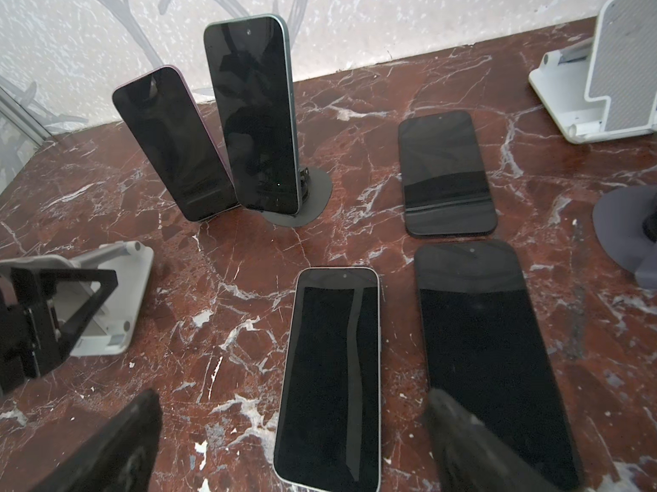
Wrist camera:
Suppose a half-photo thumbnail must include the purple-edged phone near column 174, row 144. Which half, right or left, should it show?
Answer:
Left.
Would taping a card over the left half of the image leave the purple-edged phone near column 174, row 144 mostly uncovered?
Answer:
No.
